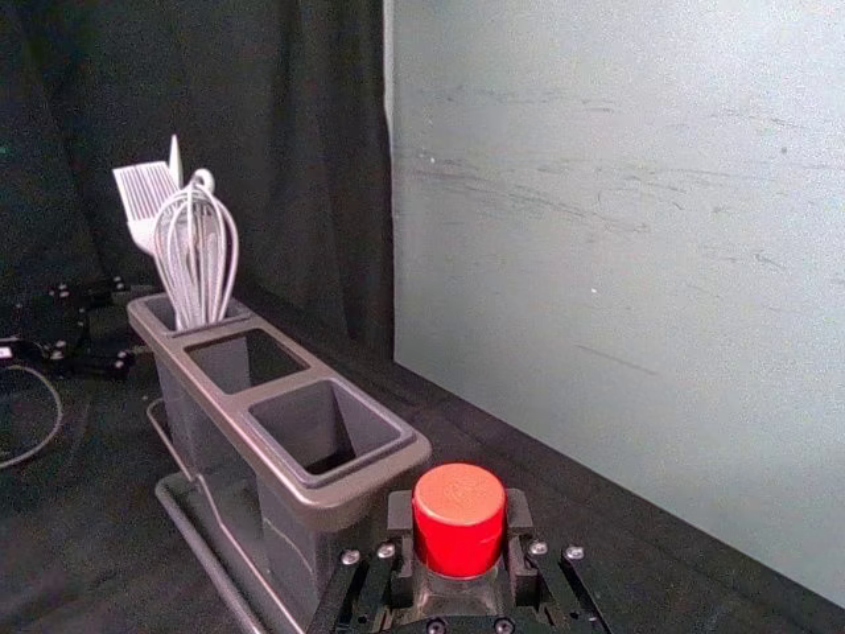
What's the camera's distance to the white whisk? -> Roughly 11.6 inches.
